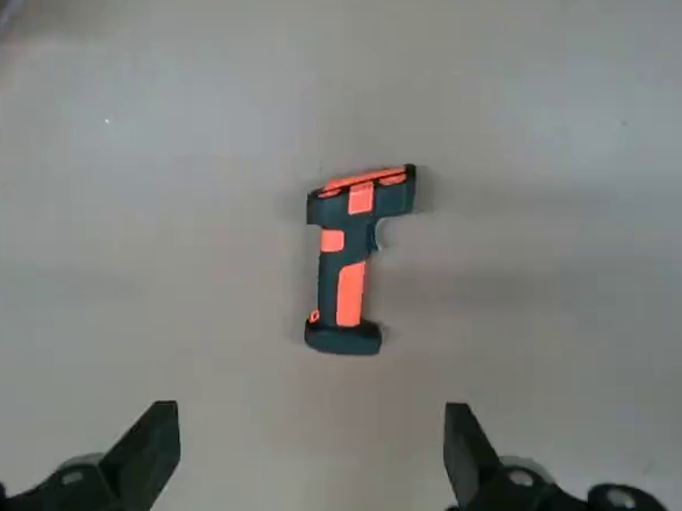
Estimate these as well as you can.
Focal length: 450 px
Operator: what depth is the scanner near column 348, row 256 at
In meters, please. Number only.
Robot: 0.428
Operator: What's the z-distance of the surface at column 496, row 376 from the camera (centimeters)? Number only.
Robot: 48.5
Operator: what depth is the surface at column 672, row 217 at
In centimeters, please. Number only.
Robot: 44.8
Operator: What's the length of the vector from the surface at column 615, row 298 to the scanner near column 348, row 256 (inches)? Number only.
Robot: 11.2
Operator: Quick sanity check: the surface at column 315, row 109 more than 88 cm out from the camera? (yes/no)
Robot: No
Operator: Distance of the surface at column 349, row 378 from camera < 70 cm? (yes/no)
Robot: Yes
